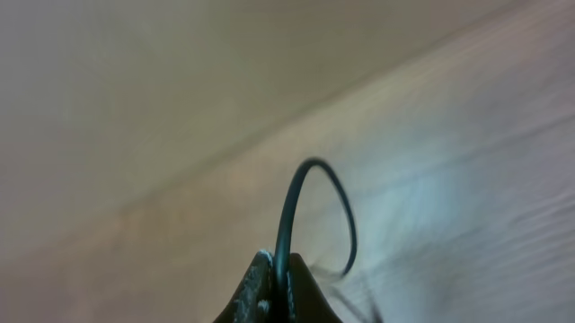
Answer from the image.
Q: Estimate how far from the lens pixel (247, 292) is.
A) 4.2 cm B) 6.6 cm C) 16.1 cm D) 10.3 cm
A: B) 6.6 cm
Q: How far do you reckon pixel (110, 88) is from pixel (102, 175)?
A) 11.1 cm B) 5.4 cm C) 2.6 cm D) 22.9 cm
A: D) 22.9 cm
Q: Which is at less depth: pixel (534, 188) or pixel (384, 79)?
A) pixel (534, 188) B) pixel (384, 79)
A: A) pixel (534, 188)
